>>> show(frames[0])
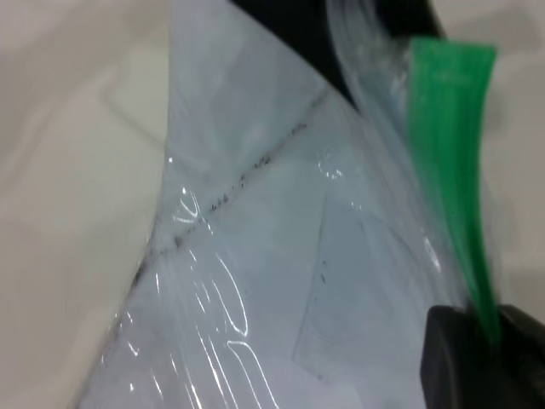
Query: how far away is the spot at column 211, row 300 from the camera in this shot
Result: 29.2 cm
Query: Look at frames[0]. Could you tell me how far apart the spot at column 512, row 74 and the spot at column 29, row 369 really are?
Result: 31.5 cm
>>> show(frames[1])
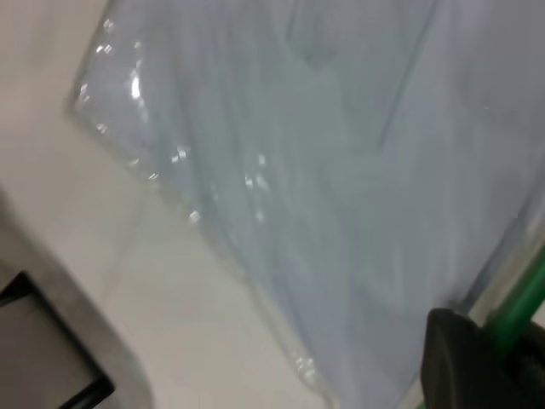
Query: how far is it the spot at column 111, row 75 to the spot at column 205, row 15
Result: 5.9 cm
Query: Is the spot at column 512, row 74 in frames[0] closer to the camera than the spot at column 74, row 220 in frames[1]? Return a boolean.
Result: true
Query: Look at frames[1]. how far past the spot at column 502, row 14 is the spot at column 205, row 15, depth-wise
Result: 4.1 cm
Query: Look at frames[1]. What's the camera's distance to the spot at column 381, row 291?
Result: 23.3 cm
